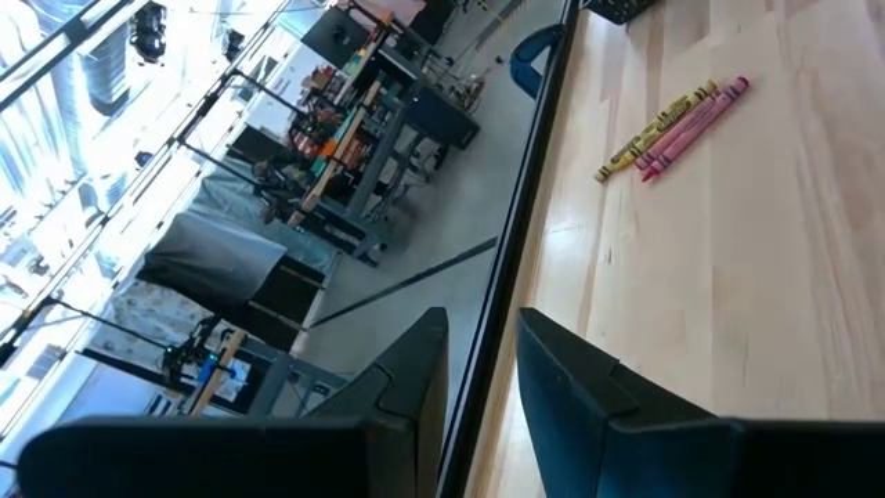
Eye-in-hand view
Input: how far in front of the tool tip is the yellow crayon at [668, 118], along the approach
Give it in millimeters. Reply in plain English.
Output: Measured along the approach axis, the fingertips are short of the yellow crayon at [668, 118] by 270 mm.
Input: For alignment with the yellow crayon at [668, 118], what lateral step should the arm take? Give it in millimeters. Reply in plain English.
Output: Centering the tool tip on the yellow crayon at [668, 118] calls for a sideways translation of 165 mm right.
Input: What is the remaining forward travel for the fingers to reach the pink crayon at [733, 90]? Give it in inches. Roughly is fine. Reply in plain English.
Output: The forward distance from the fingertips along the approach axis to the pink crayon at [733, 90] is 9 in.
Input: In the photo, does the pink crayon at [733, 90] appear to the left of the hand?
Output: no
